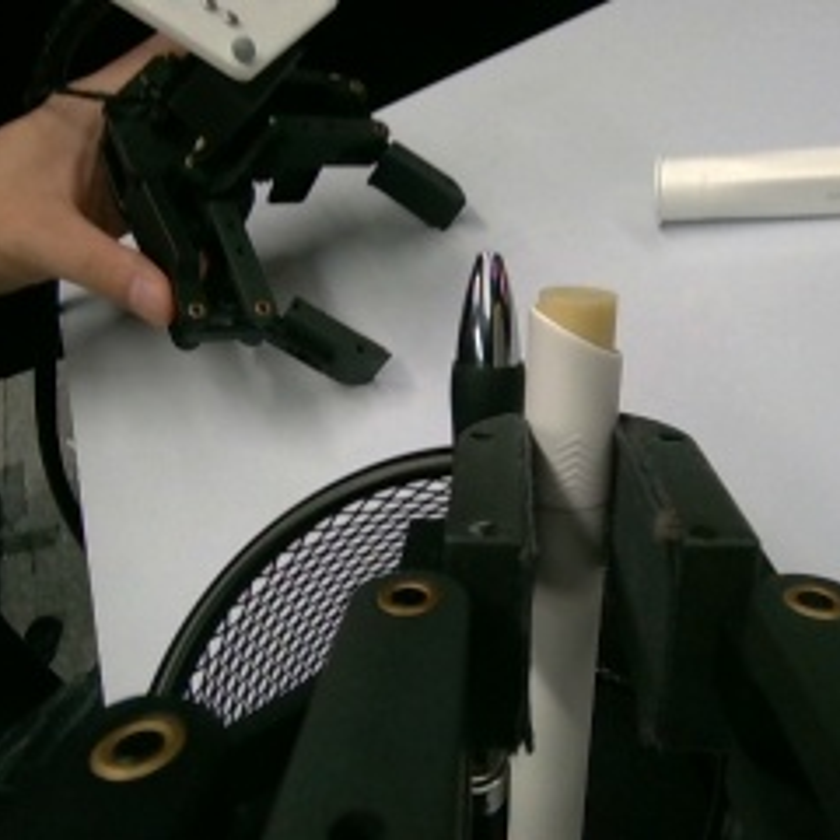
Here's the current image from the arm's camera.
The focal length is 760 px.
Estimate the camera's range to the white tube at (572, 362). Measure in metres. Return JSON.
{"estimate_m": 0.094}
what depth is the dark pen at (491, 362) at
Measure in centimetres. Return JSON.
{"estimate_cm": 9.8}
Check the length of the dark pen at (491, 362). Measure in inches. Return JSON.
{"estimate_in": 0.8}
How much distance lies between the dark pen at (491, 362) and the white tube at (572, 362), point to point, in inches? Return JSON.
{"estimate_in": 0.4}
